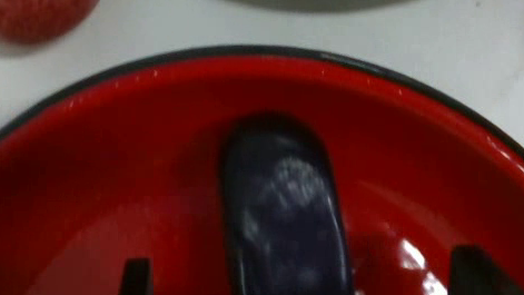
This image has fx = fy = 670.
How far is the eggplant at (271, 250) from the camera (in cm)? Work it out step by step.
Real size ≈ 3.4 cm
Opposite edges: (226, 257), (345, 241)
Size in the image = sqrt((345 - 226)^2 + (257 - 241)^2) = 120 px
Distance from the camera = focal length * real size / size in the image = 670 * 3.4 / 120 = 19.0 cm
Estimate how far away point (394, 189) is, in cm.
22.3
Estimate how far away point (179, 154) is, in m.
0.220
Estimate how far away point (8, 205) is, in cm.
21.4
